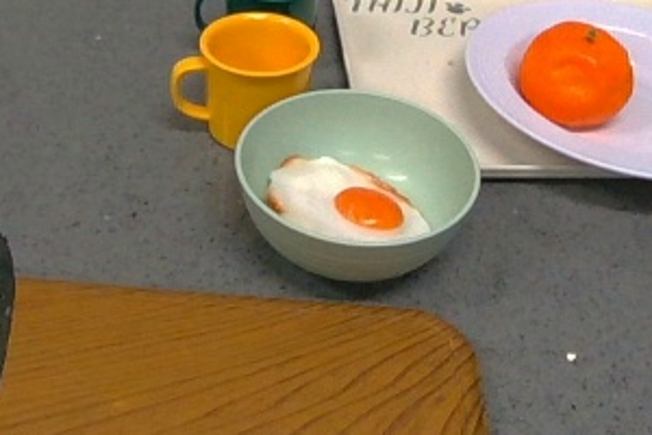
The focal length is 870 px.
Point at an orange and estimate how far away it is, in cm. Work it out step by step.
Position in the image: (577, 68)
Opposite edges: (537, 36), (615, 114)
Apparent size = sqrt((615 - 537)^2 + (114 - 36)^2) = 110 px
Physical size: about 7.5 cm
Depth = focal length * physical size / apparent size = 870 * 7.5 / 110 = 59.3 cm
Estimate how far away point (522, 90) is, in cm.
61.1
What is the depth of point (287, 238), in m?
0.441
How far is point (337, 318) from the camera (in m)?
0.442
